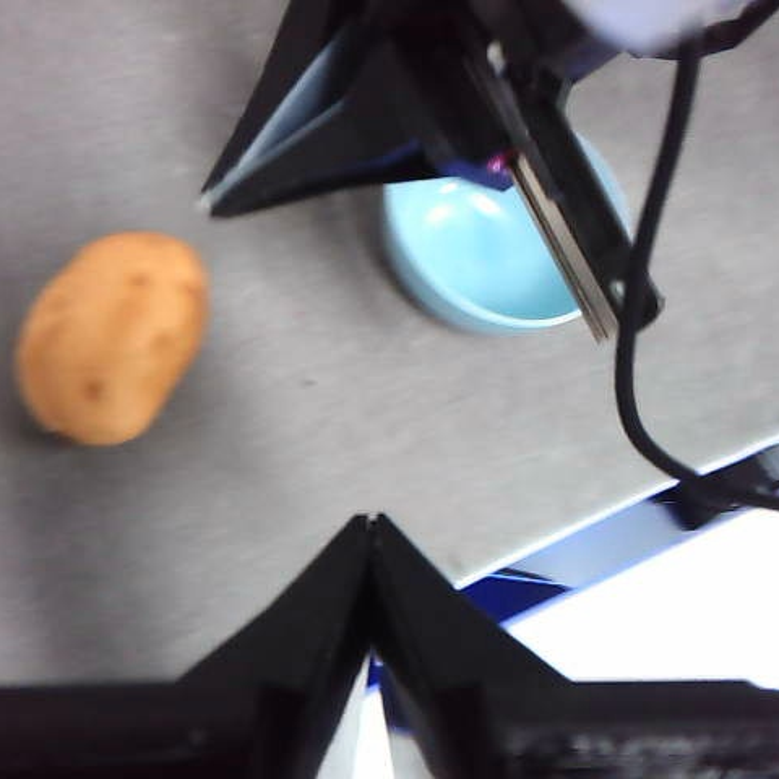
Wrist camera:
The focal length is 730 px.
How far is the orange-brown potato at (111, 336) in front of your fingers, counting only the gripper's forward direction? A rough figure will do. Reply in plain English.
Roughly 16 cm ahead of the tips.
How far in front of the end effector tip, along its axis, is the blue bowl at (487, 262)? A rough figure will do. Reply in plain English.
Something like 29 cm.
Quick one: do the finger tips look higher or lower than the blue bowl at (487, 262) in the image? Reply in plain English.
The finger tips are lower in the image.
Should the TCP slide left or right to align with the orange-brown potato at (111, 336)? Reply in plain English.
Left, I think.
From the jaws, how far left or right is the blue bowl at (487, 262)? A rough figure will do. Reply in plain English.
Just about 6 cm right.
